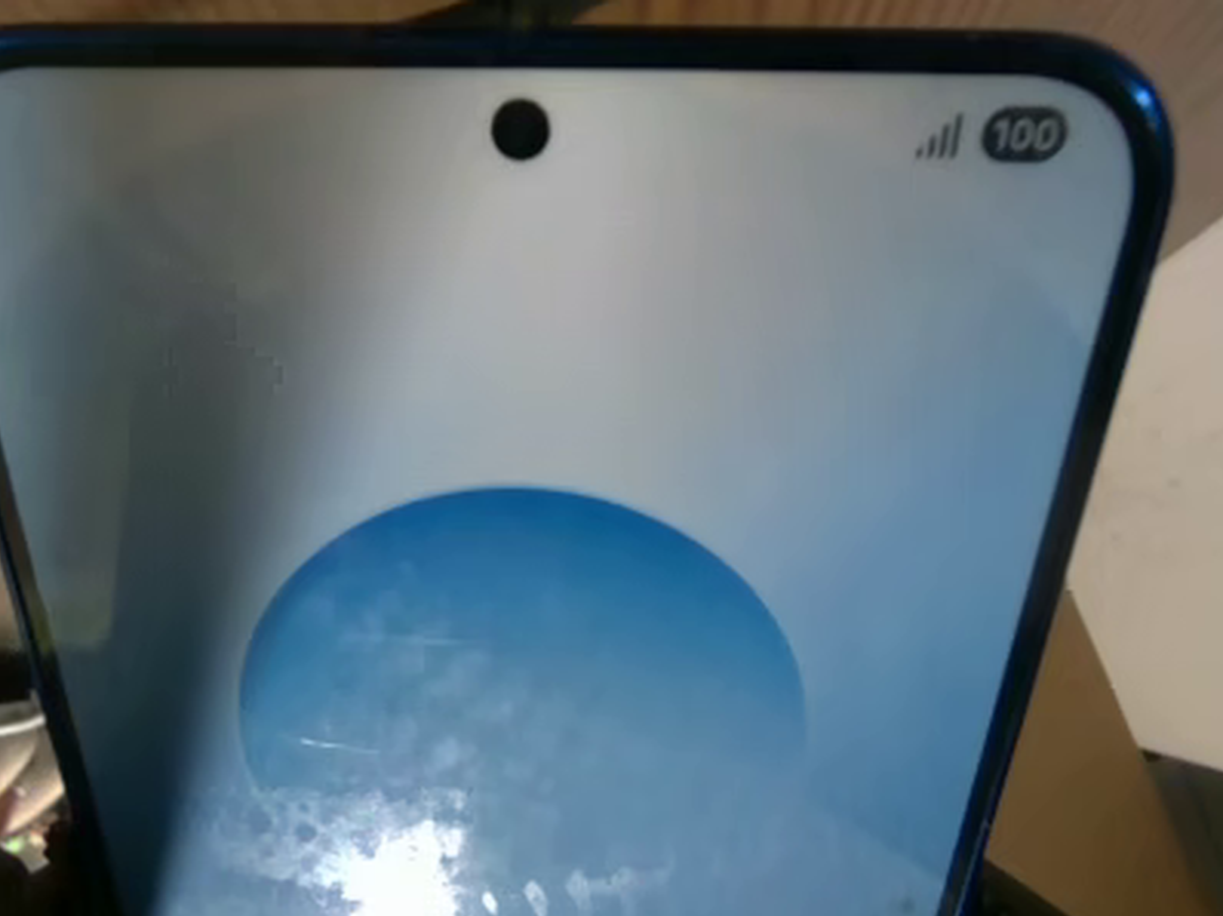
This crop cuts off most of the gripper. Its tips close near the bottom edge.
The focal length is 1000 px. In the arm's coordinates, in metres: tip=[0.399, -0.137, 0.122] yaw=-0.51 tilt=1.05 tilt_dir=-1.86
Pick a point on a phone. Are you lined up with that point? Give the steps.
Phone: at (539, 364)
Spot straight below the gripper: (519, 907)
Gap right in the picture ≈ 0.016 m
Gap up in the picture ≈ 0.037 m
Picture right, in the arm's axes = (cos(yaw), sin(yaw)) = (cos(-0.51), sin(-0.51)) = (0.873, -0.488)
Picture up, in the arm's axes = (-sin(yaw), cos(yaw)) = (0.488, 0.873)
Move = gap right × picture right + gap up × picture up = 0.016 × (0.873, -0.488) + 0.037 × (0.488, 0.873) = (0.032, 0.024) m
Target = tip + move = (0.399, -0.137) + (0.032, 0.024) = (0.431, -0.113) m
Distance to move = √(0.032² + 0.024²) = 0.040 m
Lined up (within 0.02 m)? 0.040 ≥ 0.02, so no
